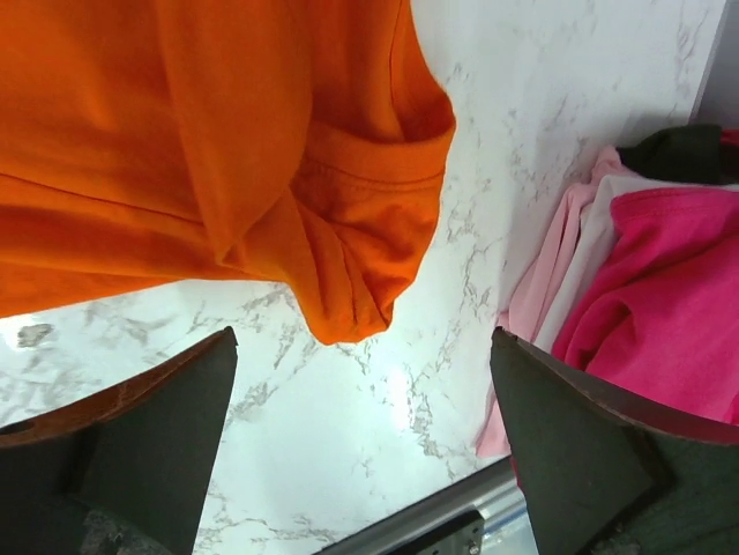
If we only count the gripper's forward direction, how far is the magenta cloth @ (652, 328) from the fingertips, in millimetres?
28 millimetres

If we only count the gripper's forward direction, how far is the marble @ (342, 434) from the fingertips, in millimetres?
23 millimetres

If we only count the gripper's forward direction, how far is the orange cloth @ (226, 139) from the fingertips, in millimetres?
38 millimetres

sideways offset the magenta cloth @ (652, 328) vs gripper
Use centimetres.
right 12.6 centimetres

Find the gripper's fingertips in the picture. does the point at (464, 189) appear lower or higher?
higher

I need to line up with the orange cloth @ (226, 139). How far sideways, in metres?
left 0.040 metres

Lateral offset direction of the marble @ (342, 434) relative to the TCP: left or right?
left

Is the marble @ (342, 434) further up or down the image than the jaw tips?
down

